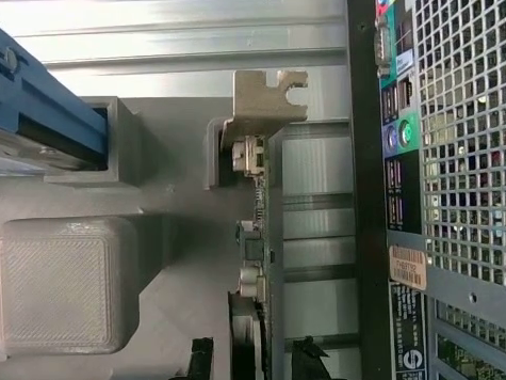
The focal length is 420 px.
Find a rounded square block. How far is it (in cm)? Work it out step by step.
Position in the image: (62, 285)
Endpoints: (63, 217), (66, 353)
Size in the image = sqrt((66 - 63)^2 + (353 - 217)^2) = 136 px
Physical size ≈ 2.8 cm
Distance from the camera = focal length * physical size / size in the image = 420 * 2.8 / 136 = 8.6 cm
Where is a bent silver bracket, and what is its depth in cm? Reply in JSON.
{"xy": [270, 99], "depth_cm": 10.6}
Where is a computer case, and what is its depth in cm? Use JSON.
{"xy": [492, 122], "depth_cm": 13.2}
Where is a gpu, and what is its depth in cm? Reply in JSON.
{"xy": [251, 283], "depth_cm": 15.7}
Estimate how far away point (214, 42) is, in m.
0.229
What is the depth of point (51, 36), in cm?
22.7
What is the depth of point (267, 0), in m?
0.229
